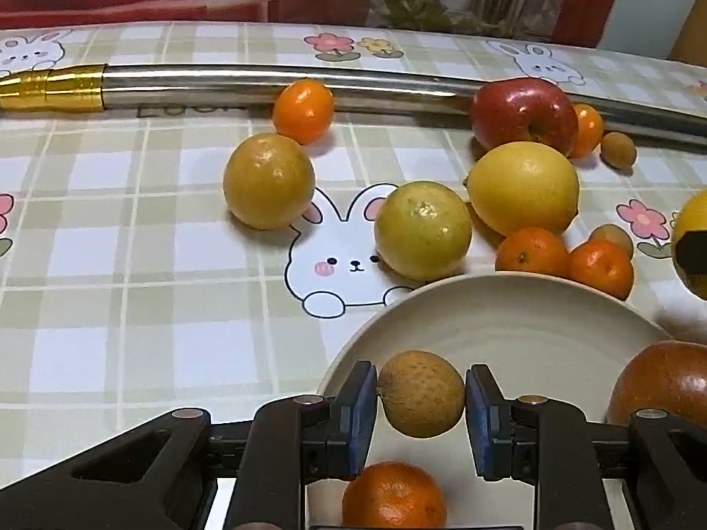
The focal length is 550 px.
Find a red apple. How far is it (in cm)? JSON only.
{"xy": [524, 113], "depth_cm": 30.8}
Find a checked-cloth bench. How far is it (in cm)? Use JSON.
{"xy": [63, 307], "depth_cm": 20.0}
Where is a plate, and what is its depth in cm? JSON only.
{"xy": [502, 329], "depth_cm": 23.6}
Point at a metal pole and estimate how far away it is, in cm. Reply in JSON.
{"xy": [233, 83], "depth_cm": 30.6}
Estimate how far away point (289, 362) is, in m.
0.212
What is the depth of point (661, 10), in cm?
104.3
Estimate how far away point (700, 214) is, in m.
0.215
